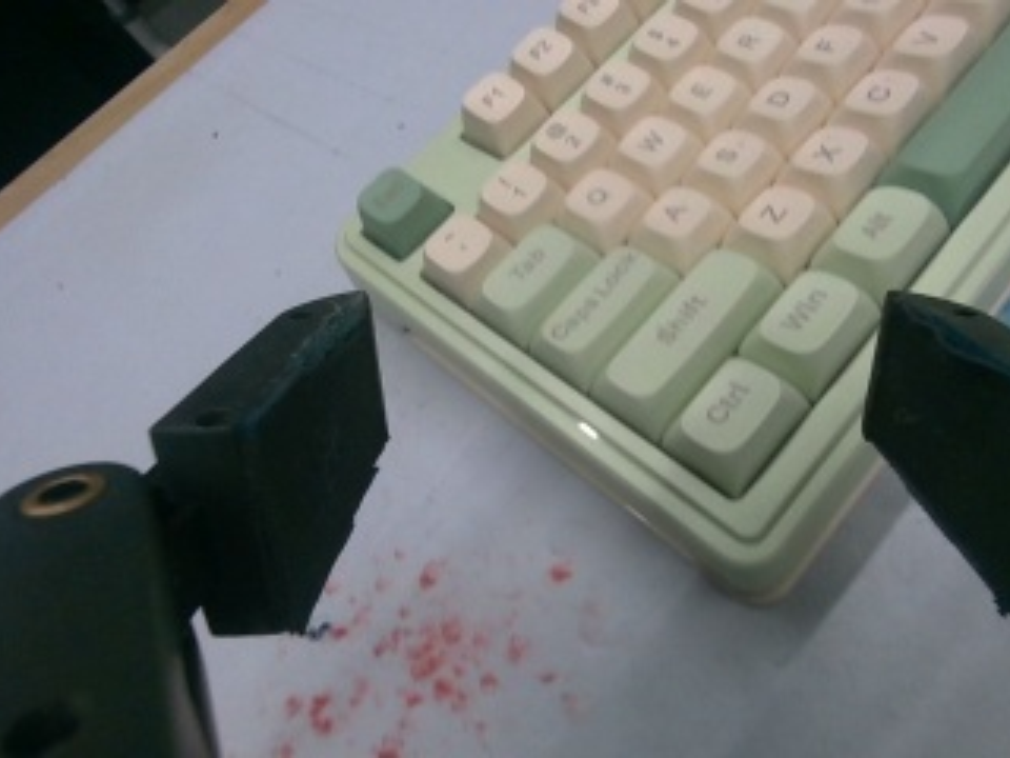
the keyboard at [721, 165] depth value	15.0 cm
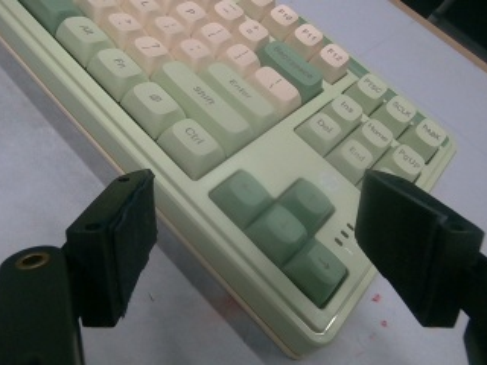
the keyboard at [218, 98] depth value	14.5 cm
